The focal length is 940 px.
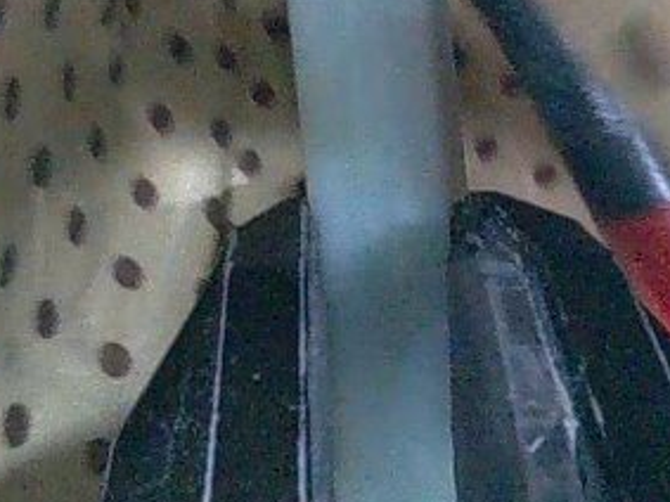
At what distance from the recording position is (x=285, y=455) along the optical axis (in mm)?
65

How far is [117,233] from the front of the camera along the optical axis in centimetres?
11.3

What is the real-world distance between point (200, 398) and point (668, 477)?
0.03 meters

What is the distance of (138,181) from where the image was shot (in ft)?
0.38

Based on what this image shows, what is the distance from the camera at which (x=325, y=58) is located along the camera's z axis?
3.66 inches

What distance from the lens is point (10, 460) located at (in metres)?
0.09

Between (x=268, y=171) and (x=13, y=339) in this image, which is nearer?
(x=13, y=339)

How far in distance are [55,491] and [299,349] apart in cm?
4.0

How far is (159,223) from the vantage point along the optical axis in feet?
0.39

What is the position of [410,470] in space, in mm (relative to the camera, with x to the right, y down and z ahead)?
(7, 22, 97)

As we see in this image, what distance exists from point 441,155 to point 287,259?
20mm

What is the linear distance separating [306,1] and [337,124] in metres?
0.01

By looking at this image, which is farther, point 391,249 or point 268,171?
point 268,171

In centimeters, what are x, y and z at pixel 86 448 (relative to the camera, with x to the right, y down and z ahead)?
(-2.7, 2.1, 10.2)

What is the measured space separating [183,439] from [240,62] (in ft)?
0.24

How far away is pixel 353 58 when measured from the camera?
0.09 metres

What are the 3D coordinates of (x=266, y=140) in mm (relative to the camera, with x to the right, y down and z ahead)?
(-10, -15, 128)

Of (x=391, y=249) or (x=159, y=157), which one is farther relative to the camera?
(x=159, y=157)

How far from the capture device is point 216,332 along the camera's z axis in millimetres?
74

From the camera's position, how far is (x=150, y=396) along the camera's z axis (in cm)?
6.9

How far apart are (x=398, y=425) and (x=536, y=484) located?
0.03 metres
